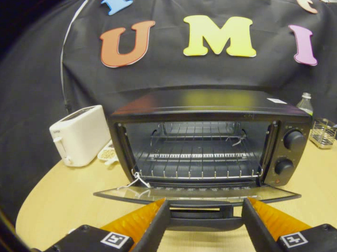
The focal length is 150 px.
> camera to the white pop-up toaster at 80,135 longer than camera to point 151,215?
yep
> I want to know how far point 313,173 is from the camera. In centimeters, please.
23.8 cm
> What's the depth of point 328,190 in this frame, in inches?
6.6 in
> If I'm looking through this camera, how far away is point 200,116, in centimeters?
20.9 cm
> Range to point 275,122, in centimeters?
18.8 cm
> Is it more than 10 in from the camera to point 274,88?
yep
